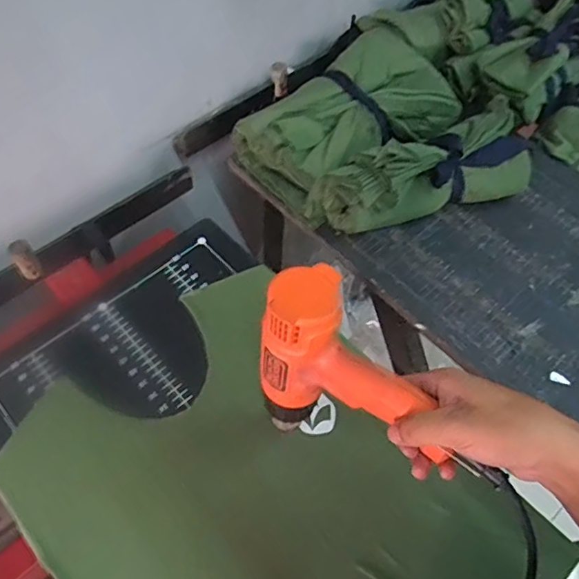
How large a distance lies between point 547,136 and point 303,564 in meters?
0.735

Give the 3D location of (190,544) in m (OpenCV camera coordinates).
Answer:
(-0.099, 0.255, 0.528)

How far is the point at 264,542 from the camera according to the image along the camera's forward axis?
0.532 metres

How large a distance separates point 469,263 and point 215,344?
357 millimetres

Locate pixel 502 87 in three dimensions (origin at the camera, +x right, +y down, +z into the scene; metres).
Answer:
(0.323, -0.307, 0.836)

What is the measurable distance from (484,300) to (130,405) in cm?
45.8

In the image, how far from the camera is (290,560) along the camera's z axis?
52.6cm

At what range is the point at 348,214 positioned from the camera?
28.26 inches

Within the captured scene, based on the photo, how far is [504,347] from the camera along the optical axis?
667 millimetres

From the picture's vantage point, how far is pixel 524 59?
0.826m

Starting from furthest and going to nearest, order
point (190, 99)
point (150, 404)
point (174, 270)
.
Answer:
1. point (190, 99)
2. point (174, 270)
3. point (150, 404)

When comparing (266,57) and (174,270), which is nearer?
(174,270)

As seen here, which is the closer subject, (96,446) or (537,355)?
(96,446)

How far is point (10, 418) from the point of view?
1.963ft

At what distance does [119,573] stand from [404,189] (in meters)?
0.543

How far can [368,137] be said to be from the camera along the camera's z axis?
0.772 metres

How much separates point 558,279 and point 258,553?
516mm

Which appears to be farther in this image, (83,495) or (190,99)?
(190,99)

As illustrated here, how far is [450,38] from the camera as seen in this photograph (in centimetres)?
87.5

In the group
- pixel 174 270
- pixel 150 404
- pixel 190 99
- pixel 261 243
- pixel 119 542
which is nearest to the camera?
pixel 119 542

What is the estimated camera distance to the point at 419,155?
691mm

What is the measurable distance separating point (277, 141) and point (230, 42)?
0.673 ft

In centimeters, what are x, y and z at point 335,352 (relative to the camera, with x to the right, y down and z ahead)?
(3.8, 5.2, 44.3)
